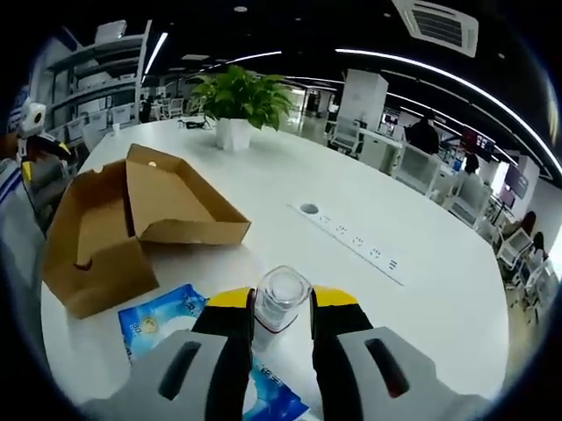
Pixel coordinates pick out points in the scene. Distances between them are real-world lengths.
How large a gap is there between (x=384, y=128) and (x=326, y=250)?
5.617 metres

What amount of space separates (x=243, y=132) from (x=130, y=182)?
495mm

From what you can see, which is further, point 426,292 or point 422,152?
point 422,152

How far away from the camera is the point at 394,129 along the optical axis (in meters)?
4.233

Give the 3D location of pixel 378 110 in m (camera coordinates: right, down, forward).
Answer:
(2.836, -2.856, 4.333)

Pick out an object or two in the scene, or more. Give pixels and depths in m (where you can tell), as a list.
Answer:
- blue soft pack (158, 320): 0.127 m
- clear bottle (281, 298)

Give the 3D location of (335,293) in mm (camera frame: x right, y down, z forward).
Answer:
(31, 49, 95)

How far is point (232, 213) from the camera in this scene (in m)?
0.292

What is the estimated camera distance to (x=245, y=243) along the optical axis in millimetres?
293

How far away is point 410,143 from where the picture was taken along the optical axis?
1852 mm

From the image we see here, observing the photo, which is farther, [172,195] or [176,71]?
[176,71]

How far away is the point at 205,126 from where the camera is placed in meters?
1.045

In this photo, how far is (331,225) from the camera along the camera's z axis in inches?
14.60

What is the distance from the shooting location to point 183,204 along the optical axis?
0.970ft

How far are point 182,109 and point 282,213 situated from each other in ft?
18.744

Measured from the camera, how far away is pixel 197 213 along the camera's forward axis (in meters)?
0.295

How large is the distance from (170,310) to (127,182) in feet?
0.699
